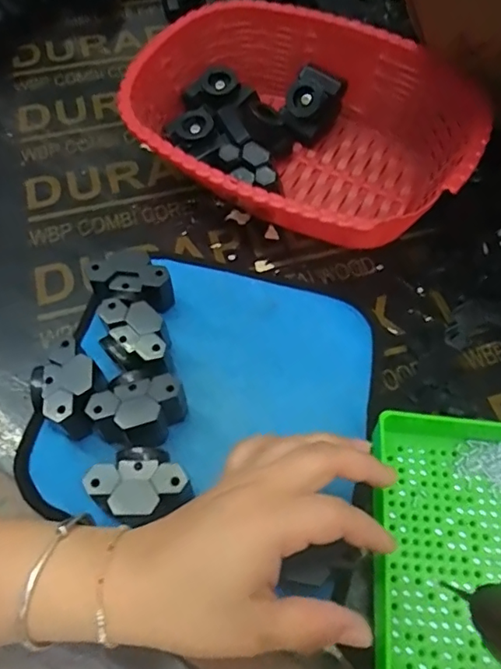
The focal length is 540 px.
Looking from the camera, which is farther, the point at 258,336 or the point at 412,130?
the point at 412,130

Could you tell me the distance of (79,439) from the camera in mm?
362

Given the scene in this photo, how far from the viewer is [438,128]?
0.433 meters

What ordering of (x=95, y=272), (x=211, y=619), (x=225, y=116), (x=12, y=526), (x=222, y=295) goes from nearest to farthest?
(x=211, y=619) < (x=12, y=526) < (x=95, y=272) < (x=222, y=295) < (x=225, y=116)

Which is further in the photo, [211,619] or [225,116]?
[225,116]

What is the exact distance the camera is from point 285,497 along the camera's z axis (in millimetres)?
257

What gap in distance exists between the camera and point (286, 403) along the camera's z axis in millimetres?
378

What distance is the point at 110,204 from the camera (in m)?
0.461

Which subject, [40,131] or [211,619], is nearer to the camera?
[211,619]

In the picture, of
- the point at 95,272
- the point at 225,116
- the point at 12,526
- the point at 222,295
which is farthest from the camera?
the point at 225,116

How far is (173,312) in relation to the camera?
407 millimetres

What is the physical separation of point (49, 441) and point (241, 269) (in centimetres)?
19.0

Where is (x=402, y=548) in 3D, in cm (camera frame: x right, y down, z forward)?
(9.0, 12.7, 32.4)

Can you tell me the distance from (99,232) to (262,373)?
0.184 m

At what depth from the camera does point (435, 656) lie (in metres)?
0.298

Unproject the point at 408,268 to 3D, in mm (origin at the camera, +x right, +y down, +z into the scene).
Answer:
(128, -54, 433)

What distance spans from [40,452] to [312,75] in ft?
1.205

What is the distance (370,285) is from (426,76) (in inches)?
6.60

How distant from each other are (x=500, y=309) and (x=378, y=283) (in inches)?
3.68

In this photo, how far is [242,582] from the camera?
0.231 m

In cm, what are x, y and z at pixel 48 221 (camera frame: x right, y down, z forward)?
(-16.9, -9.5, 45.0)

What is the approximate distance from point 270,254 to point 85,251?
0.493ft

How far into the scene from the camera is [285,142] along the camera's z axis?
0.456 m
